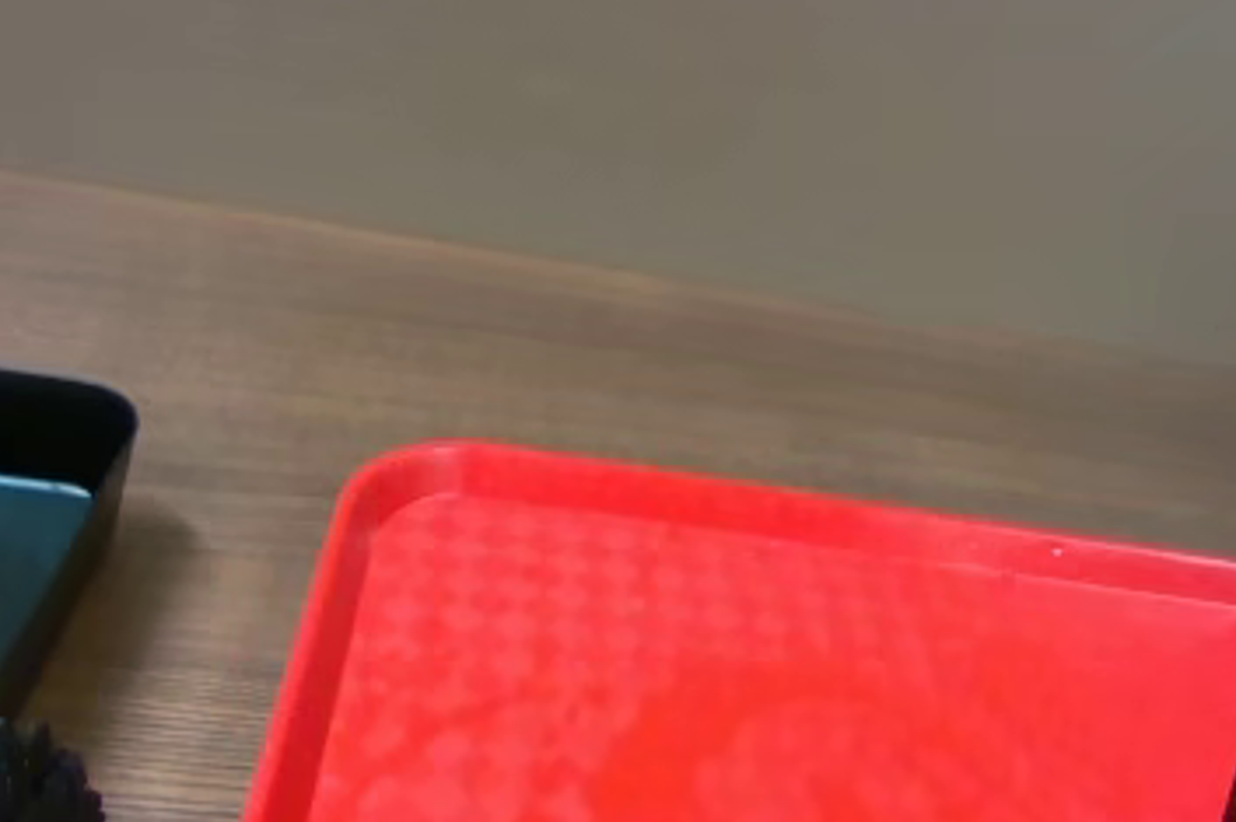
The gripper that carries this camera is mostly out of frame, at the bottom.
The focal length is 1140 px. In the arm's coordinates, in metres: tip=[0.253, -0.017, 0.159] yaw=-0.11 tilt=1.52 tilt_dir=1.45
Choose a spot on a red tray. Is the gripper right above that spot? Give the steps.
Red tray: at (870, 680)
Spot straight below the gripper: below the image
Error right in the image ~ 0.110 m
Error up in the image ~ 0.217 m
Image right, in the arm's axes = (cos(yaw), sin(yaw)) = (cos(-0.11), sin(-0.11)) = (0.994, -0.110)
Image up, in the arm's axes = (-sin(yaw), cos(yaw)) = (0.110, 0.994)
Move = error right * image right + error up * image up = 0.110 * (0.994, -0.110) + 0.217 * (0.110, 0.994) = (0.133, 0.204) m
New position = tip + move = (0.253, -0.017) + (0.133, 0.204) = (0.386, 0.187) m
Length of the move = sqrt(0.133**2 + 0.204**2) = 0.244 m
Lined up (within 0.02 m)? 0.244 >= 0.02, so no
